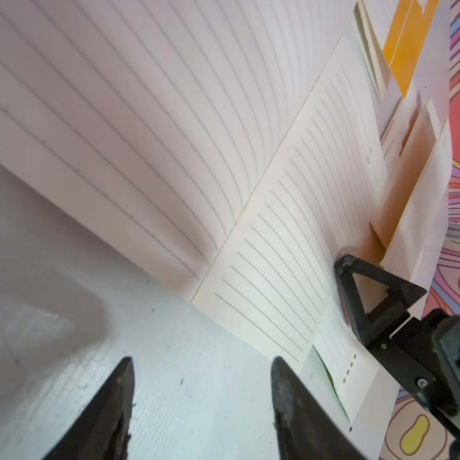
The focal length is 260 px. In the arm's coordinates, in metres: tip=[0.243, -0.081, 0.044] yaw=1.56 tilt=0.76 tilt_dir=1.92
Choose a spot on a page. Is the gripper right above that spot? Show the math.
Page: at (133, 104)
Where the gripper would land: (155, 331)
Gap right in the image ≈ -0.005 m
Gap up in the image ≈ 0.090 m
Image right, in the arm's axes = (cos(yaw), sin(yaw)) = (cos(1.56), sin(1.56)) = (0.011, 1.000)
Image up, in the arm's axes = (-sin(yaw), cos(yaw)) = (-1.000, 0.011)
Move = gap right × image right + gap up × image up = -0.005 × (0.011, 1.000) + 0.090 × (-1.000, 0.011) = (-0.090, -0.004) m
New position = tip + move = (0.243, -0.081) + (-0.090, -0.004) = (0.153, -0.085) m
Length of the move = √((-0.090)² + (-0.004)²) = 0.090 m
Lined up (within 0.02 m)? 0.090 ≥ 0.02, so no
